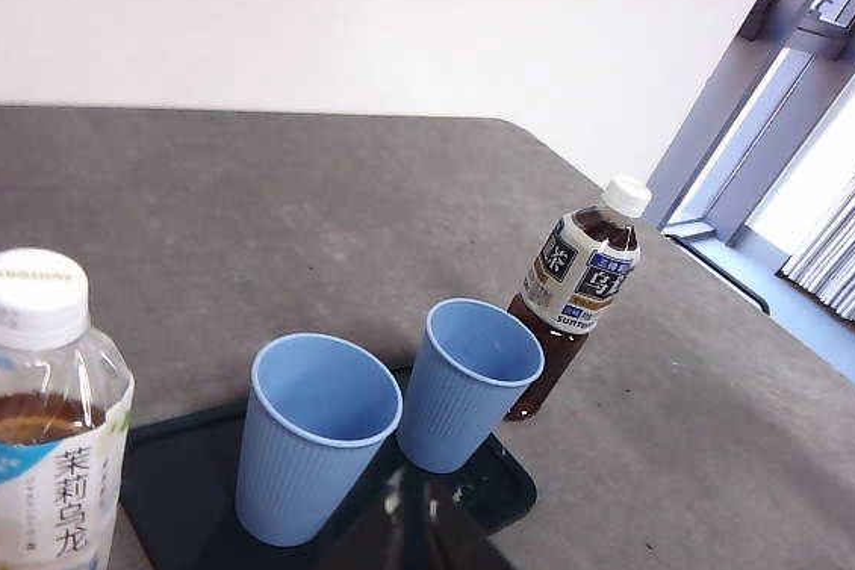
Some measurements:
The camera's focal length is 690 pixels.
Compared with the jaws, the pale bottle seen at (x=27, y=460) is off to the left.
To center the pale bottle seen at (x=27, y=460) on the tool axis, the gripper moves 4.9 in left and 1.6 in down.
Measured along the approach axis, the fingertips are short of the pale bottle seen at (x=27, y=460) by 3.5 in.
